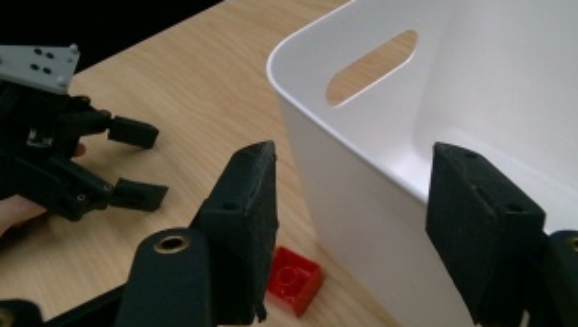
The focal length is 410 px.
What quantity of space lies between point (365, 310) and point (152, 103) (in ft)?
1.055

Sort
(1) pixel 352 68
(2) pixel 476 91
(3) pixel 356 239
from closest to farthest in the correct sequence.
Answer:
(3) pixel 356 239 → (2) pixel 476 91 → (1) pixel 352 68

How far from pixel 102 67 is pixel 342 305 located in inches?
16.94

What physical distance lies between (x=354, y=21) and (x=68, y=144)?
0.845 ft

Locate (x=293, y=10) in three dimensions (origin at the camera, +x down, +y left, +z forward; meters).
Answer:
(-0.204, -0.007, 0.546)

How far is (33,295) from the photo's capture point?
0.313m

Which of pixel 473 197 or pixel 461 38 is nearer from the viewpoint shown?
pixel 473 197

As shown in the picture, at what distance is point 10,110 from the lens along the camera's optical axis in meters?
0.279

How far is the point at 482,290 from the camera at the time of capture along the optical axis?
7.5cm

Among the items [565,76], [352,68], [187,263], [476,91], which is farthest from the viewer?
[352,68]

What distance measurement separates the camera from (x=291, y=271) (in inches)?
10.37

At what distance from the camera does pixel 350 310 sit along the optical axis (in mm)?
259

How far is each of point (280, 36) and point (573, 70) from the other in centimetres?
33.9

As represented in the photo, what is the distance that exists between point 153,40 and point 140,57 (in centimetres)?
3.9

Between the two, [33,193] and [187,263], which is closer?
[187,263]

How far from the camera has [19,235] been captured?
0.357m

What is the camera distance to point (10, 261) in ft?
1.115

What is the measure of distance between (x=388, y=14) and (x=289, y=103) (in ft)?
0.369

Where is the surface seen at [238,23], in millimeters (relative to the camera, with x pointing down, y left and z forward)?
(-184, 65, 546)

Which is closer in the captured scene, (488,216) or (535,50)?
(488,216)

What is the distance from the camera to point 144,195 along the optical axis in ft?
1.070

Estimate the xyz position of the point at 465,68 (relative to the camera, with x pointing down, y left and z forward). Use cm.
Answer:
(-7.1, -13.2, 29.6)

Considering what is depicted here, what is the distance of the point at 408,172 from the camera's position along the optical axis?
322mm
